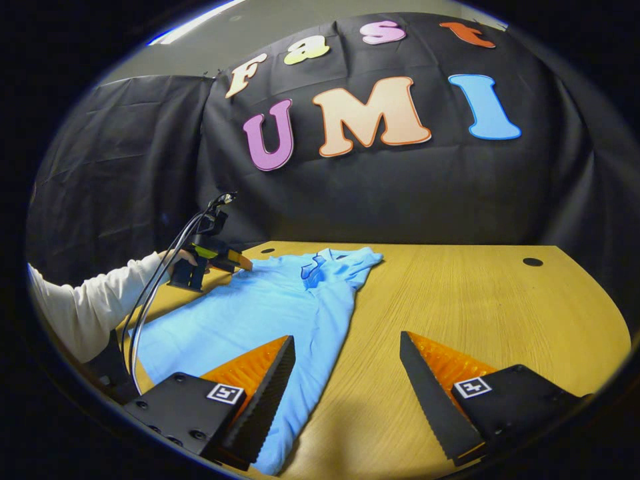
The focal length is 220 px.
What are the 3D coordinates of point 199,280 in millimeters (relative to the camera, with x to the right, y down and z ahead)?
(-264, 95, 399)

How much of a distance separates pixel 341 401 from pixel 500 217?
0.625 meters

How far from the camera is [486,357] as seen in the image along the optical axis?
14.6 cm

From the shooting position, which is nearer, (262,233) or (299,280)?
(299,280)

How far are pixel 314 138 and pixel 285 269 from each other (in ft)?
1.633

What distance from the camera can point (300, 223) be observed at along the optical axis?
2.654ft

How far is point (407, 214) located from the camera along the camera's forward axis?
1.942 feet

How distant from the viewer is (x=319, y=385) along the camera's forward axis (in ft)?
0.570

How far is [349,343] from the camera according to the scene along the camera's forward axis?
0.244 meters

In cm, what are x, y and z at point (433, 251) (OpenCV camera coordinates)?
(30.3, 3.3, 51.1)

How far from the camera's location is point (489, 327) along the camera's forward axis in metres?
0.190

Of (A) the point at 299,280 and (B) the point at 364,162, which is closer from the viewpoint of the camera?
(A) the point at 299,280

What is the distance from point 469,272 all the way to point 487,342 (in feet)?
0.731

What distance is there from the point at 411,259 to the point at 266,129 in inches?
29.66

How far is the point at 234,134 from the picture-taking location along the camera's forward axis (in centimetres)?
81.4

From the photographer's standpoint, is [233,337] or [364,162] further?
[364,162]

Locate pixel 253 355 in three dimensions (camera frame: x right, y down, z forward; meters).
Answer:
(-0.043, 0.078, 0.107)

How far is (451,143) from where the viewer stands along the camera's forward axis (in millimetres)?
448

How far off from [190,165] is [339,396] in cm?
119.3

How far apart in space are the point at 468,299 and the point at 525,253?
1.016ft

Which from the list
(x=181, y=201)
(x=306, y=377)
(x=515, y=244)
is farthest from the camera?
(x=181, y=201)

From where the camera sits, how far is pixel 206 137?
88.7 cm

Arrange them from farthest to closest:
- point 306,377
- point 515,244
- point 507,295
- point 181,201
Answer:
point 181,201, point 515,244, point 507,295, point 306,377
